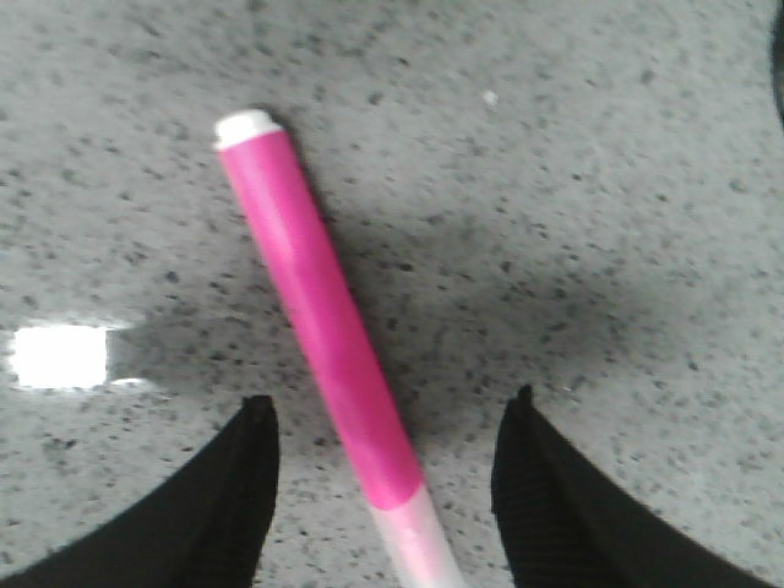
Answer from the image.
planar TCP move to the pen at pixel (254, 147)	0.029 meters to the left / 0.051 meters up.
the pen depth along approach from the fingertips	0.034 meters.
